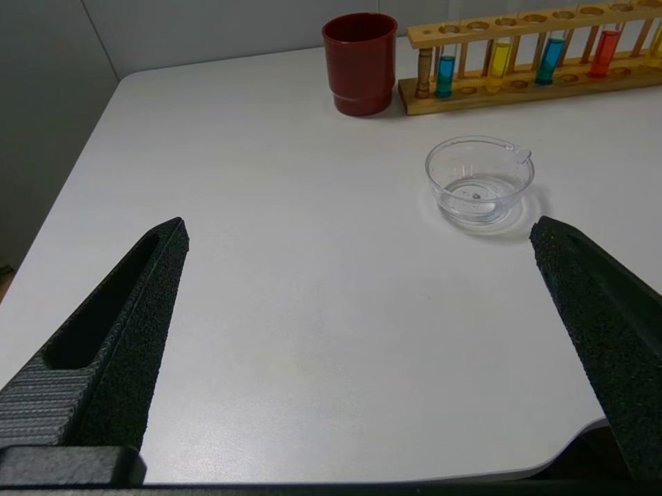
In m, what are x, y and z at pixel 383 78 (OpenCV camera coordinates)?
(0.058, -0.187, 0.489)

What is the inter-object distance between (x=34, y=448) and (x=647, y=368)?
0.322 feet

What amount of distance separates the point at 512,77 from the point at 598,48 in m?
0.089

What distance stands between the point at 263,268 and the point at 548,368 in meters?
0.222

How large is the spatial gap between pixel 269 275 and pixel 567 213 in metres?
0.257

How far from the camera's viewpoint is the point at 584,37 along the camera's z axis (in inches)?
22.68

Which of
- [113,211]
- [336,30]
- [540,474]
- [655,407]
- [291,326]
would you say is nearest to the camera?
[655,407]

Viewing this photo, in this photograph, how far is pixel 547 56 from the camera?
0.475 metres

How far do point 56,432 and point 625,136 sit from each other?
0.523 metres

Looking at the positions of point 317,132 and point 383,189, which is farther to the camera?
point 317,132

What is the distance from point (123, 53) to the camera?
0.656m

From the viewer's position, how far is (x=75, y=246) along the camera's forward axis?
41.5cm

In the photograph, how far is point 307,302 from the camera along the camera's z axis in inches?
13.47

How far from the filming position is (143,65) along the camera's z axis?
2.205ft

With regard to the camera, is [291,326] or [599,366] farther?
[291,326]

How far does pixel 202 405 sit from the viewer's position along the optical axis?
0.963ft

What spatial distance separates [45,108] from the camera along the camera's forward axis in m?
0.695

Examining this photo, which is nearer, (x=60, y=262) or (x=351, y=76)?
(x=60, y=262)

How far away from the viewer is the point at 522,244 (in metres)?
0.357

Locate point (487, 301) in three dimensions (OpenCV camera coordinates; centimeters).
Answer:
(11.4, 3.9, 32.5)

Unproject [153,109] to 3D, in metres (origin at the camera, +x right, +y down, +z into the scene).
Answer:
(-0.236, -0.184, 0.584)

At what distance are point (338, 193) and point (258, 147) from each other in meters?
0.126

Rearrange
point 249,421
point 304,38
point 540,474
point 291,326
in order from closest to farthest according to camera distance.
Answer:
point 540,474 < point 249,421 < point 291,326 < point 304,38
